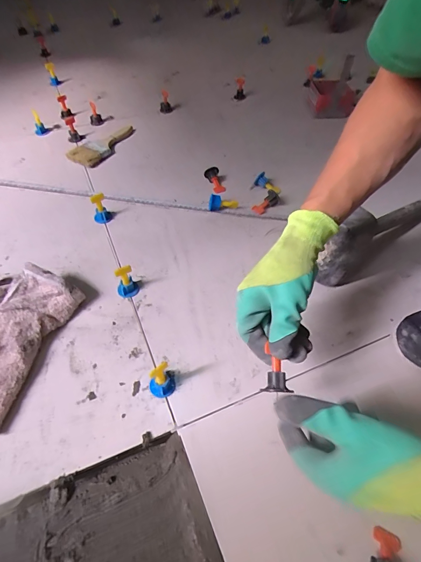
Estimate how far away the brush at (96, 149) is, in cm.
79.3
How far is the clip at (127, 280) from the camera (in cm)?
51.7
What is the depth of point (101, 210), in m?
0.606
